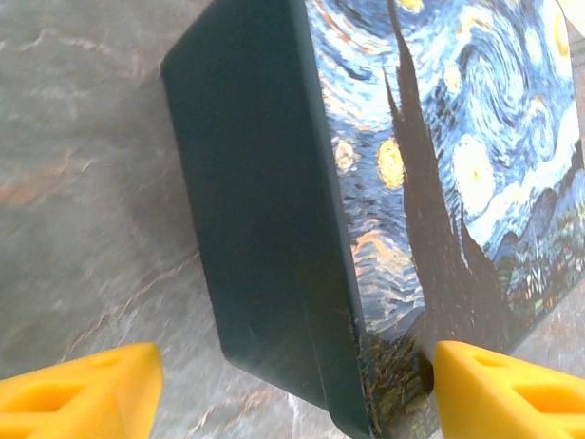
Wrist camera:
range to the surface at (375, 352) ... 8 centimeters.
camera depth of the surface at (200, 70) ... 10 centimeters.
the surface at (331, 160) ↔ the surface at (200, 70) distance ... 5 centimeters.
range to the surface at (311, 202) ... 8 centimeters.
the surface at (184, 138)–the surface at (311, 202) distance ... 6 centimeters.
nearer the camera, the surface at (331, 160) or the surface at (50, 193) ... The surface at (331, 160).
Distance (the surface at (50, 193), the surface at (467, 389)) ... 12 centimeters.
